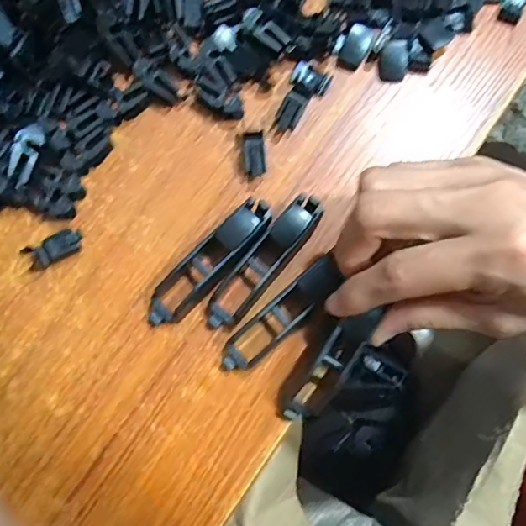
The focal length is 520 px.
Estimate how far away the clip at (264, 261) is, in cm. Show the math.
Edge pixels: (316, 198), (209, 327)
Actual size ≈ 7.9 cm
Apparent size = √((316 - 209)² + (327 - 198)²) = 168 px
Depth = focal length × actual size / apparent size = 520 × 7.9 / 168 = 24.5 cm
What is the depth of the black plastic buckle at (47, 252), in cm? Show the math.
Edge pixels: (31, 259), (82, 235)
Actual size ≈ 2.8 cm
Apparent size = √((82 - 31)² + (259 - 235)²) = 56 px
Depth = focal length × actual size / apparent size = 520 × 2.8 / 56 = 26.0 cm
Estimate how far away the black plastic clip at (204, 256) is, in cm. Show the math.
Edge pixels: (267, 204), (148, 323)
Actual size ≈ 8.0 cm
Apparent size = √((267 - 148)² + (323 - 204)²) = 168 px
Depth = focal length × actual size / apparent size = 520 × 8.0 / 168 = 24.8 cm
